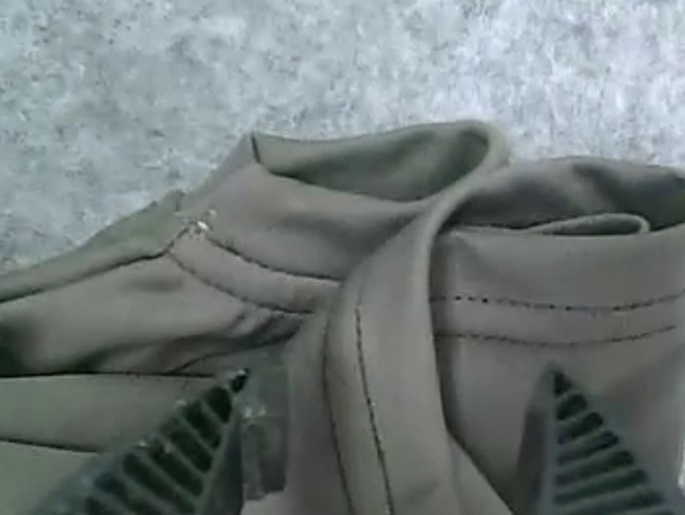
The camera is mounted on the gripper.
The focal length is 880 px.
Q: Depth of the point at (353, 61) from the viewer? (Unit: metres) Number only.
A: 0.177
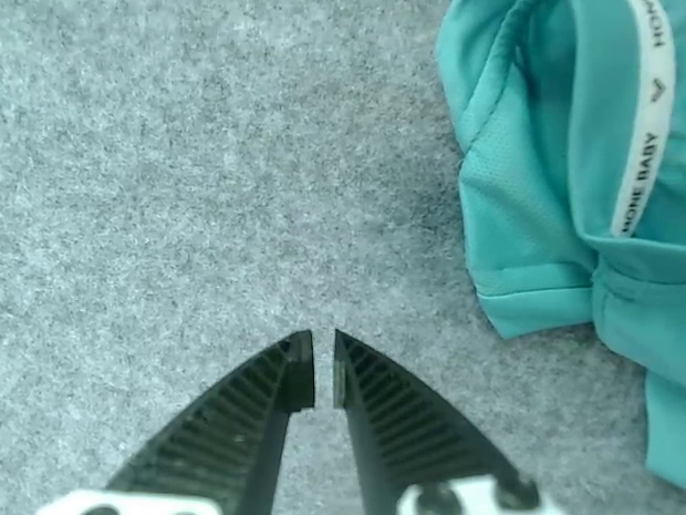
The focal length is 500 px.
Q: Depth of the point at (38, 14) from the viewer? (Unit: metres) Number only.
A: 0.184
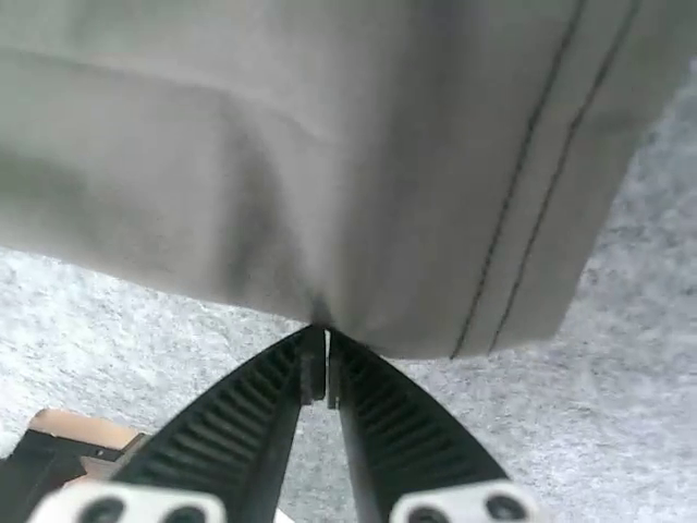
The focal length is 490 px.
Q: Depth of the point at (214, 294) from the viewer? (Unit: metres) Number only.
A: 0.144
